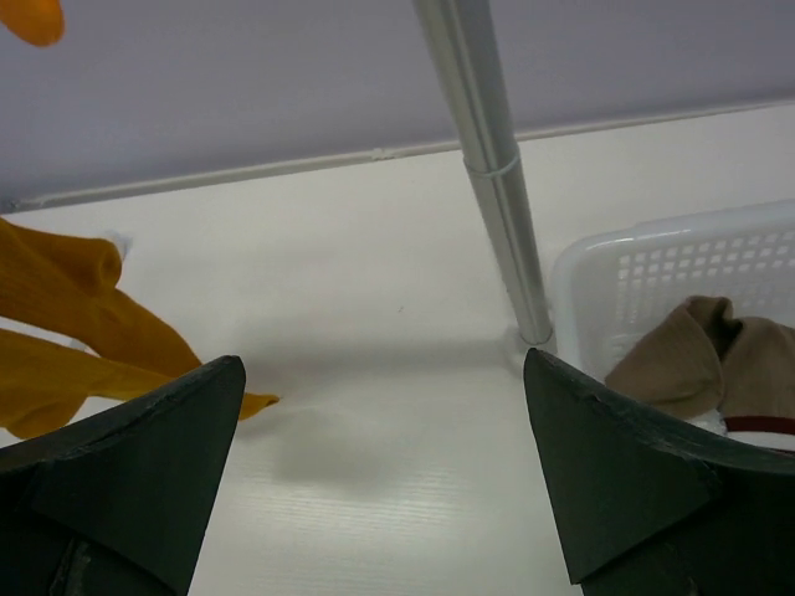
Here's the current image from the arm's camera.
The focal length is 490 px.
Measure how far the white basket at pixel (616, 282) is from the gripper's fingertips. Answer in inches. Number only.
Answer:
10
